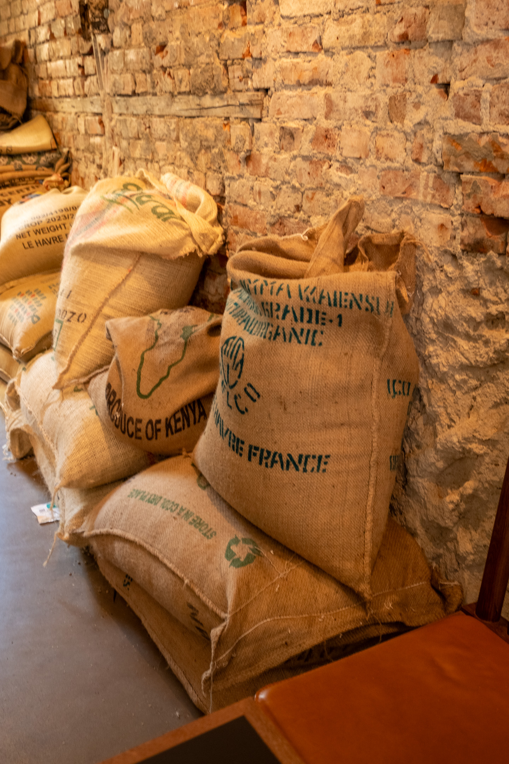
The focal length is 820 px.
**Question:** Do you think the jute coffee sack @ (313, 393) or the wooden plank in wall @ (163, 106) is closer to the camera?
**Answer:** jute coffee sack

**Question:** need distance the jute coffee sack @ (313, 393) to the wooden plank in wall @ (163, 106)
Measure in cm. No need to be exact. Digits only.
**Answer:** 159

